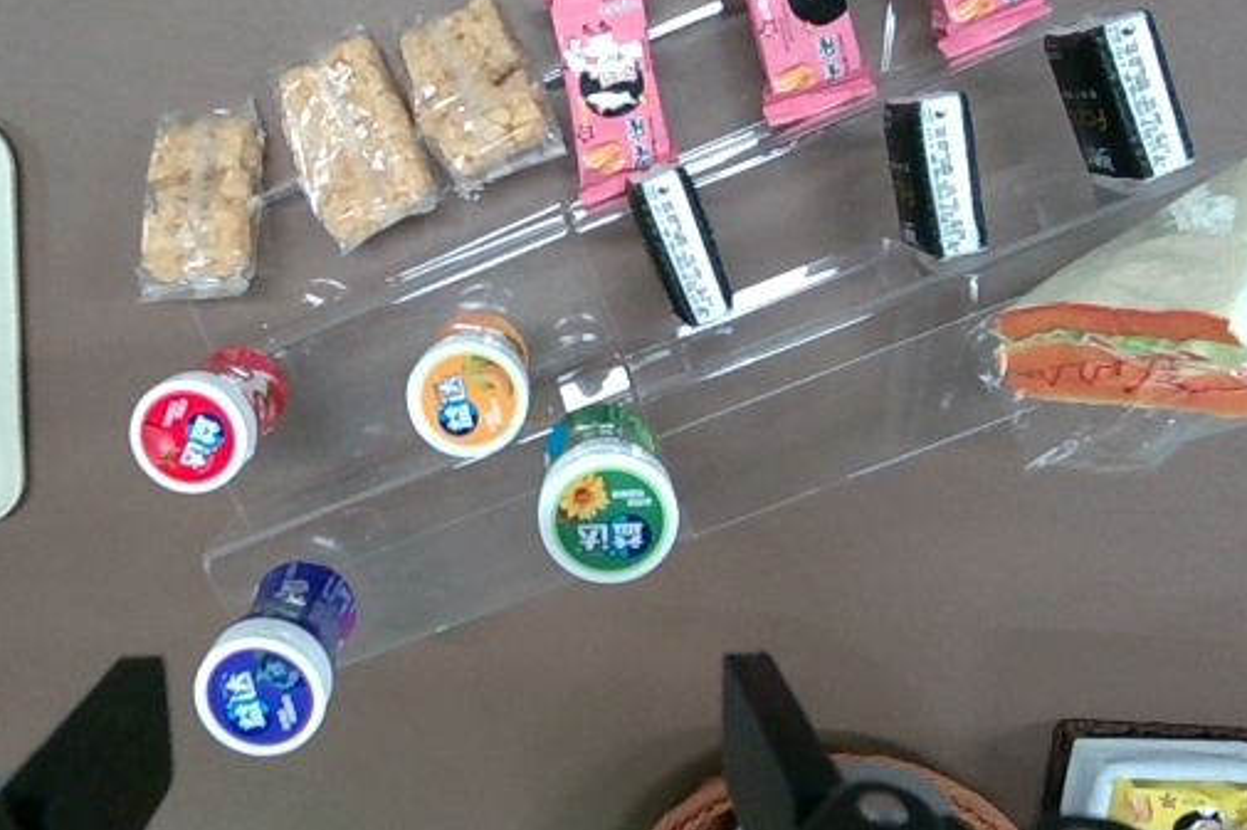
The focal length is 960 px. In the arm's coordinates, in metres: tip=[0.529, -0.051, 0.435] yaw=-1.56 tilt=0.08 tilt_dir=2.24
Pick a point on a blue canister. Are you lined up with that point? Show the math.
Blue canister: pixel (265, 680)
Going straight down, the gripper lands at: (544, 299)
Offset right in the picture ≈ -0.109 m
Offset up in the picture ≈ -0.126 m
Picture right, in the arm's axes = (cos(yaw), sin(yaw)) = (cos(-1.56), sin(-1.56)) = (0.011, -1.000)
Picture up, in the arm's axes = (-sin(yaw), cos(yaw)) = (1.000, 0.011)
Move = offset right × picture right + offset up × picture up = -0.109 × (0.011, -1.000) + (-0.126) × (1.000, 0.011) = (-0.127, 0.108) m
Target = tip + move = (0.529, -0.051) + (-0.127, 0.108) = (0.402, 0.057) m
Distance to move = √((-0.127)² + 0.108²) = 0.167 m
Lined up (within 0.02 m)? 0.167 ≥ 0.02, so no
